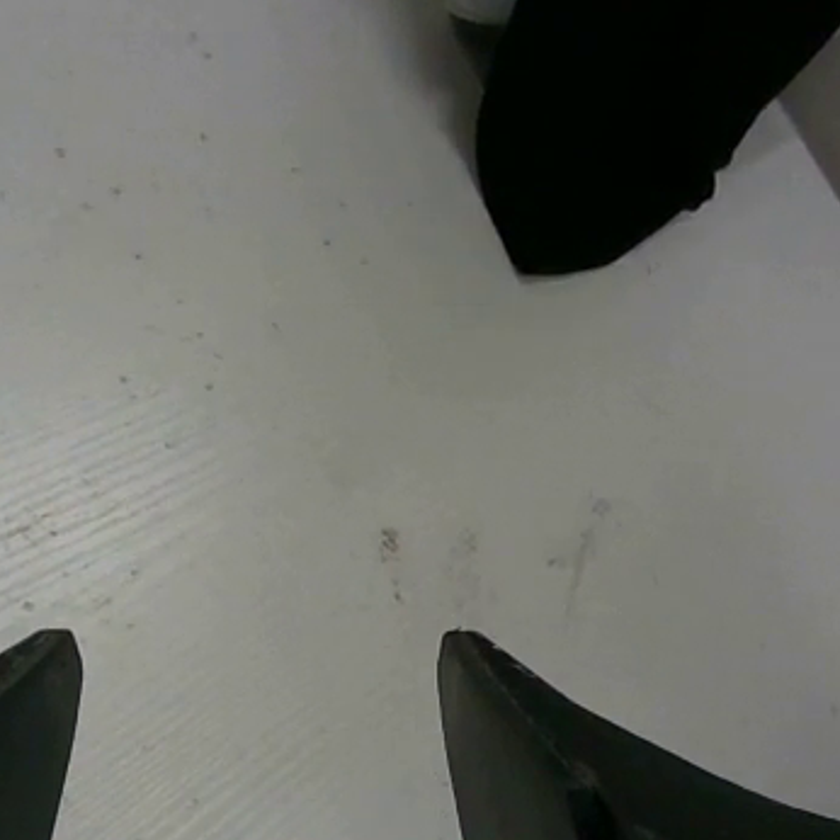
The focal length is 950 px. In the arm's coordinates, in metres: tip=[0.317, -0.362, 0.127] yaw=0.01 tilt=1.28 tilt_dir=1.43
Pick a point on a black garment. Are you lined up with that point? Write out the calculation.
Black garment: pixel (637, 64)
Spot straight below the gripper: (70, 754)
Error right in the image ≈ 0.171 m
Error up in the image ≈ 0.250 m
Image right, in the arm's axes = (cos(yaw), sin(yaw)) = (cos(0.01), sin(0.01)) = (1.000, 0.010)
Image up, in the arm's axes = (-sin(yaw), cos(yaw)) = (-0.010, 1.000)
Move = error right × image right + error up × image up = 0.171 × (1.000, 0.010) + 0.250 × (-0.010, 1.000) = (0.169, 0.252) m
New position = tip + move = (0.317, -0.362) + (0.169, 0.252) = (0.486, -0.110) m
Length of the move = √(0.169² + 0.252²) = 0.303 m
Lined up (within 0.02 m)? 0.303 ≥ 0.02, so no
